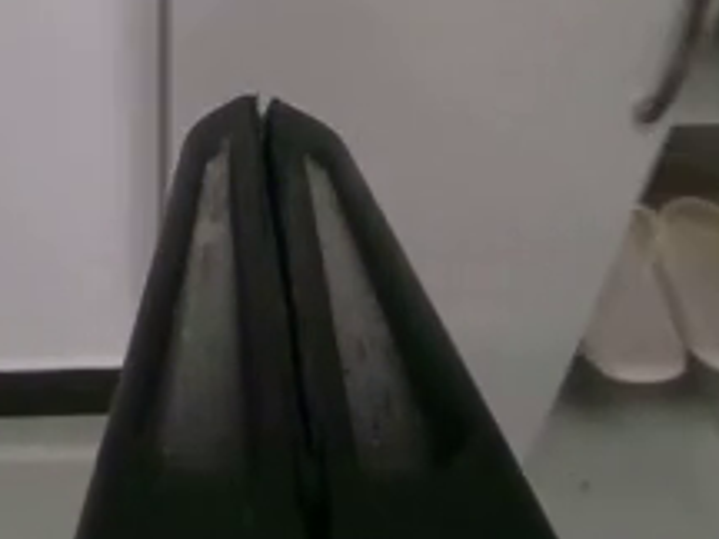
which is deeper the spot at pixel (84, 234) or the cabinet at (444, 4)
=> the spot at pixel (84, 234)
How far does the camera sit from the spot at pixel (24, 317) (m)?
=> approximately 1.076 metres
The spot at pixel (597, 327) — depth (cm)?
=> approximately 85.4 centimetres
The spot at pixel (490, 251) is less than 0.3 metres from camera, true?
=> no
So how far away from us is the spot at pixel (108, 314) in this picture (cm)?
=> approximately 109.0 centimetres
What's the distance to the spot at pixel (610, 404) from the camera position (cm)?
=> approximately 111.4 centimetres
